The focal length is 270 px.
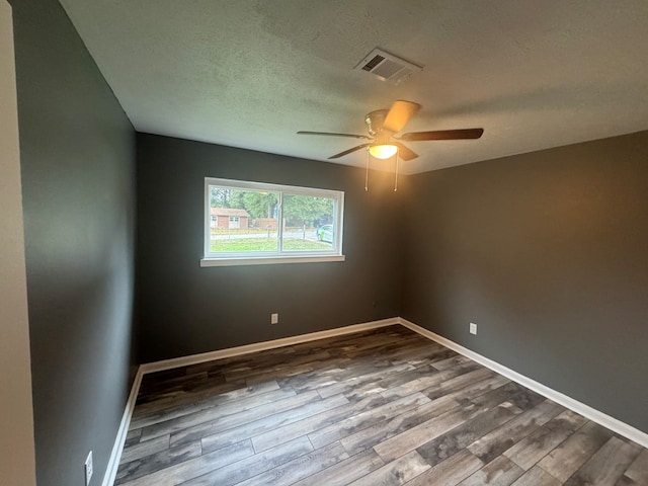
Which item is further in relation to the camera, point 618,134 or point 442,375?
point 442,375

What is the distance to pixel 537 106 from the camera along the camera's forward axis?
1.66 meters

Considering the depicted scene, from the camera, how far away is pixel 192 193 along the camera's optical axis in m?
2.68

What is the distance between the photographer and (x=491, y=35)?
1.08m

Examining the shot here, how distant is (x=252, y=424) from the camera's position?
200 cm

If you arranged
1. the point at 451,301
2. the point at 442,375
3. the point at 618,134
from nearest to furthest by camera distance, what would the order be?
the point at 618,134 < the point at 442,375 < the point at 451,301

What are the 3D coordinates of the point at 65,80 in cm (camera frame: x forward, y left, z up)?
(104, 100, 63)

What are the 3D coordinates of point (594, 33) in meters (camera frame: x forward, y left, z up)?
(1.04, -1.05, 0.81)

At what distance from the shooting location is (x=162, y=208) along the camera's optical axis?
2.57 m

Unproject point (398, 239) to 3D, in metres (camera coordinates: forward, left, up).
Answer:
(3.99, -1.11, 0.05)

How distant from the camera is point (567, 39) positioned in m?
1.08

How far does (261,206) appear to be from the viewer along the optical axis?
10.1 feet

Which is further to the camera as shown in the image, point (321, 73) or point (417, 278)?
point (417, 278)

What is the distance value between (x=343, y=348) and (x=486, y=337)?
159 centimetres

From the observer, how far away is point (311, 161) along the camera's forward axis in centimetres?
325

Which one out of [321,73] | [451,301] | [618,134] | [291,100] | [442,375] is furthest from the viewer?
[451,301]

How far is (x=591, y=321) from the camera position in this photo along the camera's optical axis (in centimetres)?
220

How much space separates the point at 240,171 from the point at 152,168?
80 centimetres

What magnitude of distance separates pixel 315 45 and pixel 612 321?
2884 millimetres

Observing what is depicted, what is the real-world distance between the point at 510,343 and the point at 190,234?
3437 millimetres

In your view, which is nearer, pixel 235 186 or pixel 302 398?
pixel 302 398

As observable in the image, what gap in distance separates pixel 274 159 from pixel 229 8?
2.04 metres

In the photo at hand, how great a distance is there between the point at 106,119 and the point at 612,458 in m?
3.86
